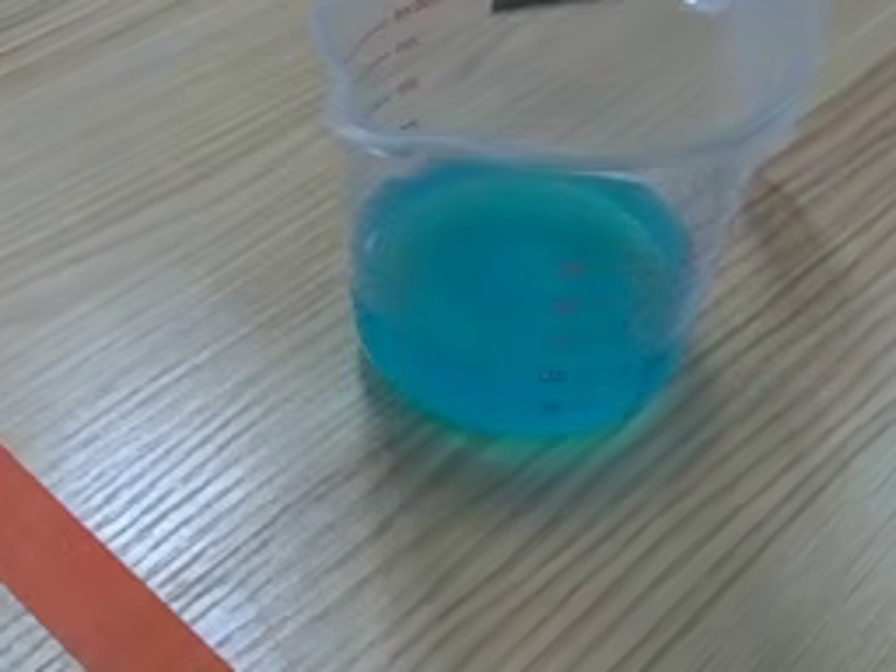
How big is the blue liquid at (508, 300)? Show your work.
Real size ≈ 6.8 cm
Edges: (355, 287), (683, 315)
Apparent size = √((683 − 355)² + (315 − 287)²) = 329 px
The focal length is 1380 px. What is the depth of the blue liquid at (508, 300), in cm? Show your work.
Depth = focal length × real size ÷ apparent size = 1380 × 6.8 ÷ 329 = 28.5 cm
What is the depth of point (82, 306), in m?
0.32
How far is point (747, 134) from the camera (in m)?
0.24
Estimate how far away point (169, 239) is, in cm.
34.1
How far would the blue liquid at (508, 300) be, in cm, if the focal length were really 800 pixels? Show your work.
Depth = focal length × real size ÷ apparent size = 800 × 6.8 ÷ 329 = 16.5 cm
